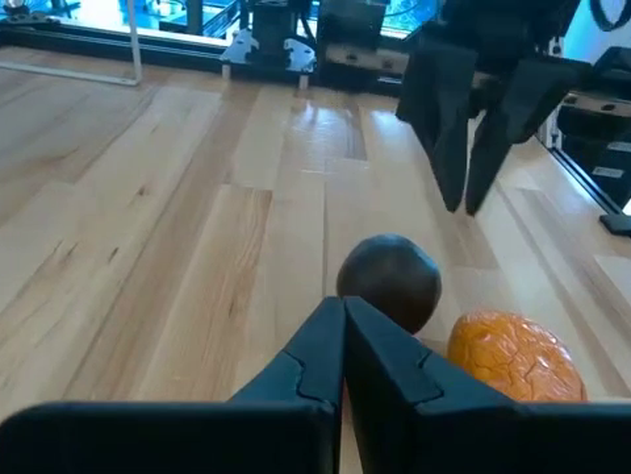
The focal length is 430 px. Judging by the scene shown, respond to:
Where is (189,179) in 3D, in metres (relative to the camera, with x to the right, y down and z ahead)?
(-0.106, -0.048, 0.359)

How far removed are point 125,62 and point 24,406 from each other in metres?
0.520

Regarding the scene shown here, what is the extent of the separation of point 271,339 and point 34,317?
127 millimetres

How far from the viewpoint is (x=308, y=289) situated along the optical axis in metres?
0.272

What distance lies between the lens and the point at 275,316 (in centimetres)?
25.0

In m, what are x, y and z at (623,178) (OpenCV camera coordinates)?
(0.470, -0.089, 0.653)

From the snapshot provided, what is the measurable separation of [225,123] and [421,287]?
0.322 meters

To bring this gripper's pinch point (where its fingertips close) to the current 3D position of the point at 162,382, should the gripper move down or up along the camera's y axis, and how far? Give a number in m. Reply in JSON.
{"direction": "down", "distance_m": 0.050}

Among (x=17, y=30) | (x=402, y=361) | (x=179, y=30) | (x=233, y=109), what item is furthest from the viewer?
(x=179, y=30)

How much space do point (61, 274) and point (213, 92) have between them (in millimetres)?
347

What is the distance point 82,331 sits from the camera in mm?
222

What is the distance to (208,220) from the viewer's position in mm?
316

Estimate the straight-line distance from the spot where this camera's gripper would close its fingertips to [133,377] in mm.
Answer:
145

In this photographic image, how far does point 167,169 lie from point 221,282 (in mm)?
151

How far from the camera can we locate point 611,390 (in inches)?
9.37

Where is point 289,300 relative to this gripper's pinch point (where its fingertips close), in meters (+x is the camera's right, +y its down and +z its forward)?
(-0.024, 0.019, 0.152)

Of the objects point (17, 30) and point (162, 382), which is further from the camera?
point (17, 30)

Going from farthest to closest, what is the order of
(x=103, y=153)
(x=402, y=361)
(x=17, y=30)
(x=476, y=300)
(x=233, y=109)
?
1. (x=17, y=30)
2. (x=233, y=109)
3. (x=103, y=153)
4. (x=476, y=300)
5. (x=402, y=361)

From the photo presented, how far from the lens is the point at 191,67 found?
0.594 m

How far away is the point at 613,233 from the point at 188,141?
1.309 ft

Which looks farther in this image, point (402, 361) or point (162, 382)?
point (162, 382)

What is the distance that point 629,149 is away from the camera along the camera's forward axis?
630 mm

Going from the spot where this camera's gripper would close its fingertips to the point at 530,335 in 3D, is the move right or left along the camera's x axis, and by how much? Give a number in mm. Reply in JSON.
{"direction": "right", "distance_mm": 91}

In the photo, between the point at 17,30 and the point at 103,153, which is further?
the point at 17,30

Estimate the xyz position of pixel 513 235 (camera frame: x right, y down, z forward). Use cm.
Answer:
(16.4, -0.2, 35.6)

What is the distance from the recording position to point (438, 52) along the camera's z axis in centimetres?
20.9

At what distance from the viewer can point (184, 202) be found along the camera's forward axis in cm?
33.1
